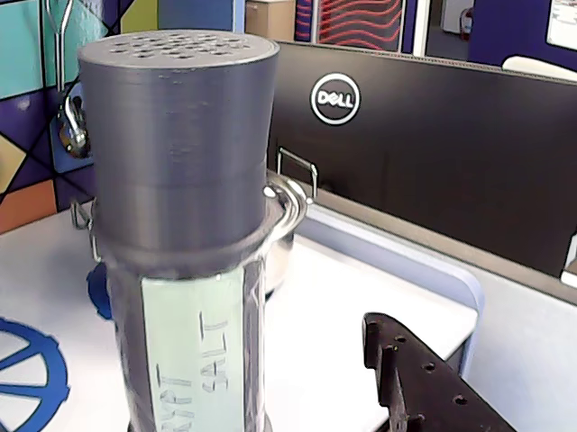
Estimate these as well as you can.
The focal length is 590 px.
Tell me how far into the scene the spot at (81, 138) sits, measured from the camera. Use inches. Approx. 12.5 in.
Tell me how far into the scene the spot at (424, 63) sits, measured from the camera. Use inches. Approx. 21.9 in.
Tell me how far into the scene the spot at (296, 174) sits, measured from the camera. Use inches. Approx. 25.7 in.
